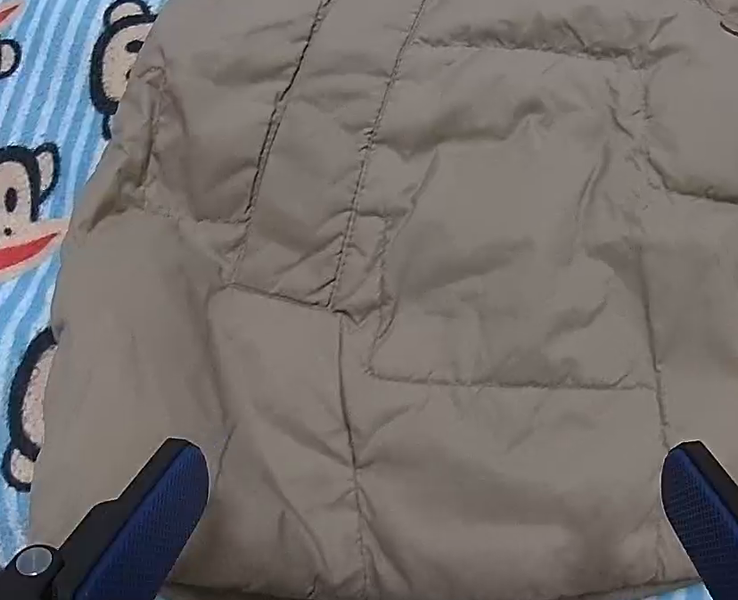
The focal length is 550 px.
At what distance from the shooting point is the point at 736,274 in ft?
0.554

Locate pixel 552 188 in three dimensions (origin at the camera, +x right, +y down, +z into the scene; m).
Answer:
(0.064, -0.039, 0.182)

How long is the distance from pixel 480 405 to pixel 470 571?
0.053 meters

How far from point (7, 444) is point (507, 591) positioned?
19.6cm

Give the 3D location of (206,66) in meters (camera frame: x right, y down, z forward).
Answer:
(-0.066, -0.090, 0.195)

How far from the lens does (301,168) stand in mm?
192

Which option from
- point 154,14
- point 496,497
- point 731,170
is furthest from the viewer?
point 154,14

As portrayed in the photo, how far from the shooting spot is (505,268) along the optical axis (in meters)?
0.177

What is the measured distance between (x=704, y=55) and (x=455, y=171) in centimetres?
12.6

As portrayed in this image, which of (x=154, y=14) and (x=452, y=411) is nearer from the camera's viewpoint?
(x=452, y=411)

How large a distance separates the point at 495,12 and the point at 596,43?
43mm

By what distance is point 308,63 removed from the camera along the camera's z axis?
0.645ft

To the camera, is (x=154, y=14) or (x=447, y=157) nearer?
(x=447, y=157)

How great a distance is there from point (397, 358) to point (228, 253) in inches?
2.83

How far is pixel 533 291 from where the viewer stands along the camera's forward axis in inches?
6.86

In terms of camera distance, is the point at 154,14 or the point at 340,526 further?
the point at 154,14

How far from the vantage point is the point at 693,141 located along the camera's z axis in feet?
0.592

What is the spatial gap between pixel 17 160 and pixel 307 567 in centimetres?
23.0

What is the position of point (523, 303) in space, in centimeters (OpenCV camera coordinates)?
(5.0, 0.1, 17.4)

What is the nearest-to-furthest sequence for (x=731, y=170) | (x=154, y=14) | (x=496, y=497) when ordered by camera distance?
(x=496, y=497)
(x=731, y=170)
(x=154, y=14)

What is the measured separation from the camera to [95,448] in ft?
0.479

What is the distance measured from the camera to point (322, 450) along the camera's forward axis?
17.0 centimetres

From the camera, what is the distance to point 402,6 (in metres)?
0.203
